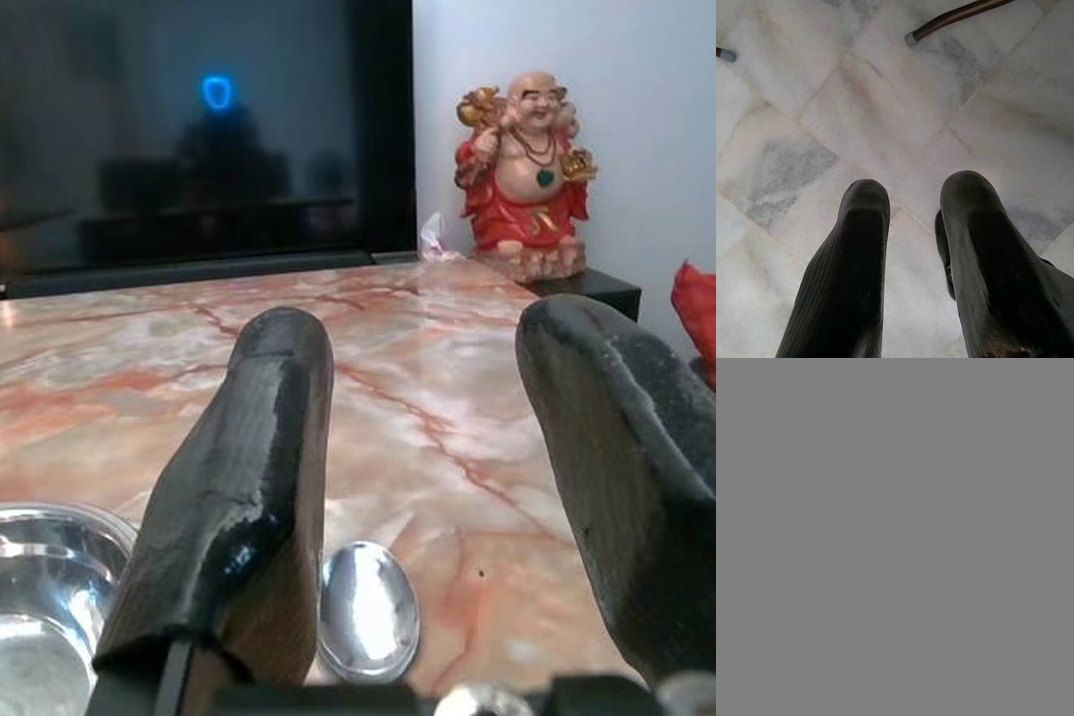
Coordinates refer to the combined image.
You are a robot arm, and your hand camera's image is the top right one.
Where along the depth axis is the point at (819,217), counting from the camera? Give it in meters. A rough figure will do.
0.69 meters

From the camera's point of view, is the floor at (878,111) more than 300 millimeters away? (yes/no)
yes

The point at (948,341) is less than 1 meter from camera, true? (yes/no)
yes

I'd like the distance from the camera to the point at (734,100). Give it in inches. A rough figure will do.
29 inches

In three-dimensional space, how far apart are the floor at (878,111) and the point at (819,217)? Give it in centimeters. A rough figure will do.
27 centimeters

